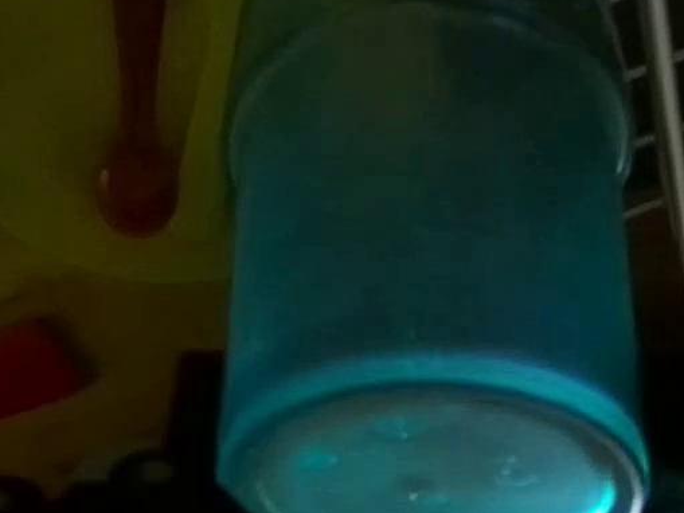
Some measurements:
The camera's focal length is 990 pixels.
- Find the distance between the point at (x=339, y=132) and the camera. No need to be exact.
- 16 cm
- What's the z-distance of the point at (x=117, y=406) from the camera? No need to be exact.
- 49 cm
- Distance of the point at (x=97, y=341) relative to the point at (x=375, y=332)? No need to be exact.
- 35 cm
